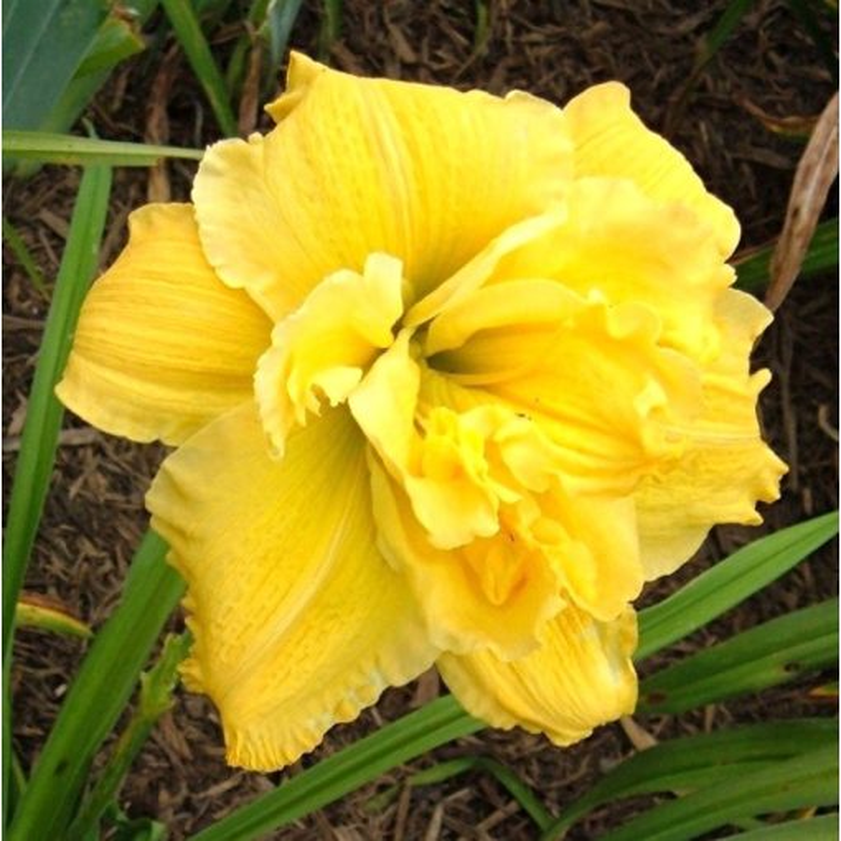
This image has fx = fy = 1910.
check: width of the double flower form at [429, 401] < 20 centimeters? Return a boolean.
True
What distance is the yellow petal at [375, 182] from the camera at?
Roughly 32.3 centimeters from the viewpoint.
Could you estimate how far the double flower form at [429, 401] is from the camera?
Looks like 33.0 centimeters.
